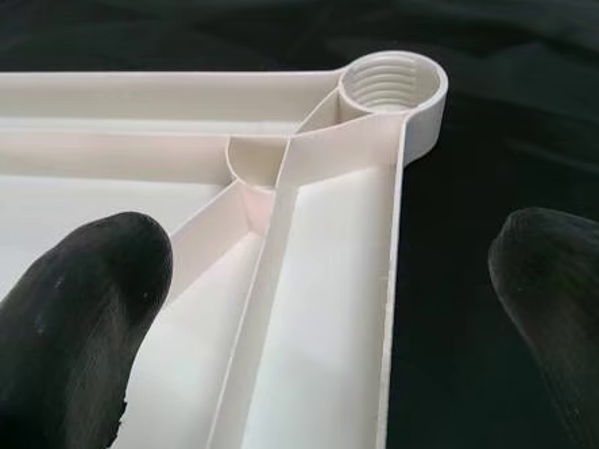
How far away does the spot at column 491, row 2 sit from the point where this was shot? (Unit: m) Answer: About 0.44 m from the camera.
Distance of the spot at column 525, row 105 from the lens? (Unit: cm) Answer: Close to 35 cm.
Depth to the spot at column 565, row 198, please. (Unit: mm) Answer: Estimated at 300 mm.
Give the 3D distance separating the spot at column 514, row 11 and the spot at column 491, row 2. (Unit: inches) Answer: They're about 1 in apart.
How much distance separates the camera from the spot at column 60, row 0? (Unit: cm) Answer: The camera is 52 cm from the spot at column 60, row 0.
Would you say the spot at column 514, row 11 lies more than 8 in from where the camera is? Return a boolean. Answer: True
